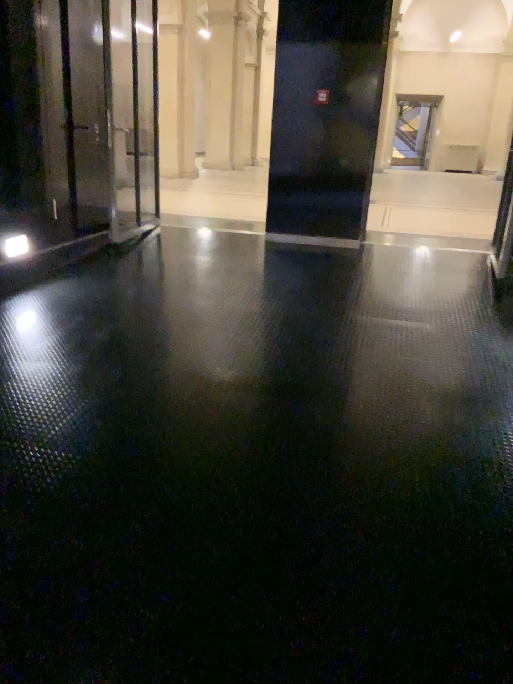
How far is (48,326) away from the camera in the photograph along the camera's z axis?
3842mm

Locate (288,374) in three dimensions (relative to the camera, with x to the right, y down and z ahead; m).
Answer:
(0.19, 0.23, 3.26)

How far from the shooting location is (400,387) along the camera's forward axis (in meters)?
3.15

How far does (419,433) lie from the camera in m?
2.73

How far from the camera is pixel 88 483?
2289 millimetres

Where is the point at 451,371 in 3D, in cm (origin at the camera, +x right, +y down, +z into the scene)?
(117, 22, 339)

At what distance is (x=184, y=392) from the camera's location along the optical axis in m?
3.02

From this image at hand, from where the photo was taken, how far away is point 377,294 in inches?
184

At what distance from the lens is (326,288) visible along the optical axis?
4.70 m

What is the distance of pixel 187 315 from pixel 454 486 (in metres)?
2.28

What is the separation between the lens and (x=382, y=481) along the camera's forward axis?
237 centimetres

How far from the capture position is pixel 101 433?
2625 millimetres

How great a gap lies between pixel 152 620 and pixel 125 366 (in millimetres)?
1750

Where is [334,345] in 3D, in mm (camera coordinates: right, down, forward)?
(504, 65, 3652)

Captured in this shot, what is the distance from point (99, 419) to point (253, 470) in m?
0.82
